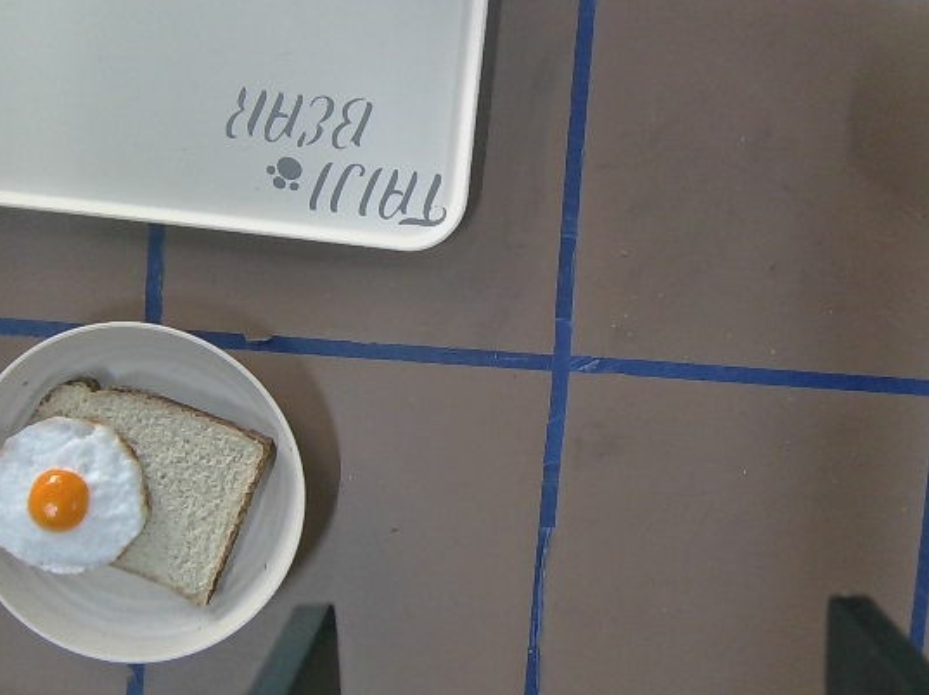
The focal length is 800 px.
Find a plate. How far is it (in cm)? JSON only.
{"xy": [104, 614], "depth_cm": 47.7}
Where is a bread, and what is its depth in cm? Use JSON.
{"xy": [205, 465], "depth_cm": 46.4}
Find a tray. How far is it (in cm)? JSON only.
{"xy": [249, 73], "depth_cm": 46.9}
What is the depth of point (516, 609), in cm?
49.4
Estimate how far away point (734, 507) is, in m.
0.493
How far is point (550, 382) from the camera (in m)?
0.485
